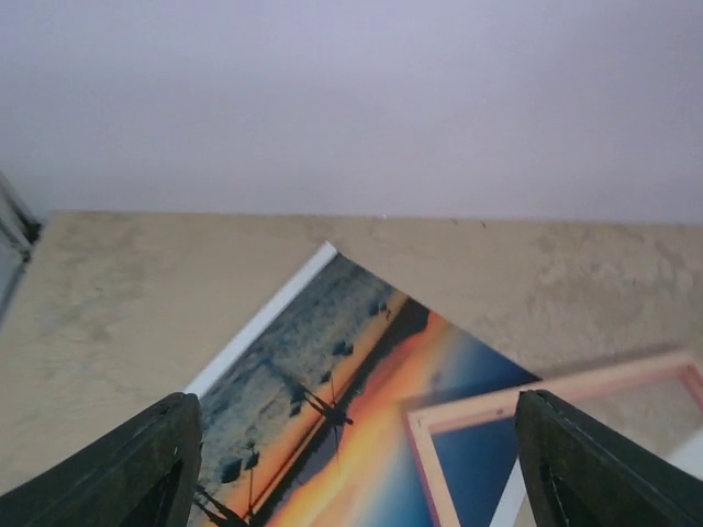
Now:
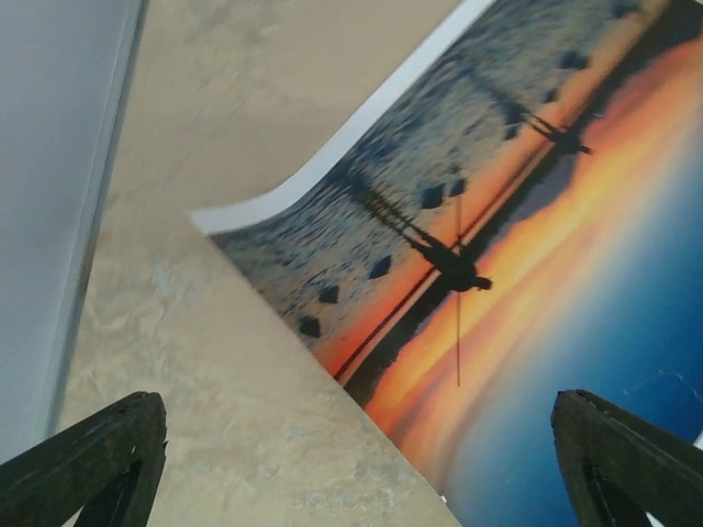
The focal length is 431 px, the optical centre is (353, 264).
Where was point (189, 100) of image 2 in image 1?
[31, 393]
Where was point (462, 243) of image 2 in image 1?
[253, 512]
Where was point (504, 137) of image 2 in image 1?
[290, 414]
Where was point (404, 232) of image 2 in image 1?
[206, 506]
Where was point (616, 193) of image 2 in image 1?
[370, 456]
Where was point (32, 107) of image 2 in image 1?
out of view
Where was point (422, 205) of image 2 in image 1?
[222, 480]
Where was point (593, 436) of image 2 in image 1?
on the gripper
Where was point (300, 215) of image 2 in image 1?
hidden
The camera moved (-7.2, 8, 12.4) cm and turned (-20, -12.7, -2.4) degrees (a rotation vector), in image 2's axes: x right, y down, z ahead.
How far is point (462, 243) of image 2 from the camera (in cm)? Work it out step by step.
In image 1: (253, 512)
Lens distortion: small
With the camera's turn undone = (253, 512) rotated by (20, 12.7, 2.4) degrees = (351, 334)
Disparity in x = 351 − 462 = -111 px
Pixels from centre = 351 − 353 = -2 px
Depth = (focal length × move right − pixels from centre × move ahead) / disparity = (431 × (-7.2) − (-2) × 12.4) / (-111) = (-3103.2 − (-24.8)) / (-111) = -3078.4 / (-111) = 27.7 cm
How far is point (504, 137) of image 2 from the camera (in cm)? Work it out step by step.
In image 1: (290, 414)
Lens distortion: small
With the camera's turn undone = (290, 414) rotated by (20, 12.7, 2.4) degrees = (385, 256)
Disparity in x = 385 − 504 = -119 px
Pixels from centre = 385 − 353 = 32 px
Depth = (focal length × move right − pixels from centre × move ahead) / disparity = (431 × (-7.2) − 32 × 12.4) / (-119) = (-3103.2 − 396.8) / (-119) = -3500 / (-119) = 29.4 cm
